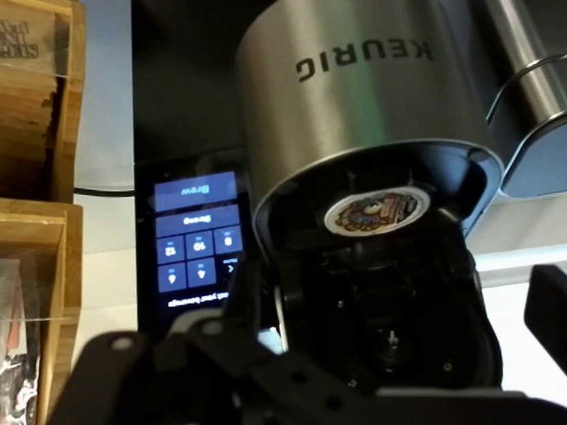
[request] How far is pixel (280, 320) from me, looking through this camera (cm)?
[reply] 28.5
[request] How far is pixel (566, 300) from me, looking through this camera (cm)?
[reply] 13.3
[request] How far is pixel (280, 26) from me, looking through this camera (cm)?
[reply] 22.5
[request] How far is pixel (538, 269) from me, looking through this camera (cm)?
[reply] 15.0
[request] How far is pixel (441, 83) from me, looking through this camera (cm)?
[reply] 20.3
[request] How far is pixel (314, 1) from me, looking through this camera (cm)?
[reply] 22.0
[request] is the camera less than 11 cm away from pixel (260, 244)
Answer yes or no.
[reply] no
